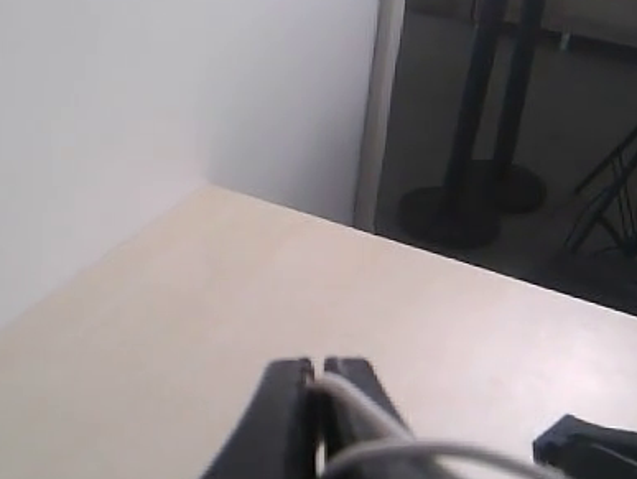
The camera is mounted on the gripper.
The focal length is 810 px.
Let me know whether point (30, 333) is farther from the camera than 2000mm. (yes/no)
no
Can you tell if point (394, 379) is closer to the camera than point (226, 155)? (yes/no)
yes
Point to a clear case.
no clear case visible
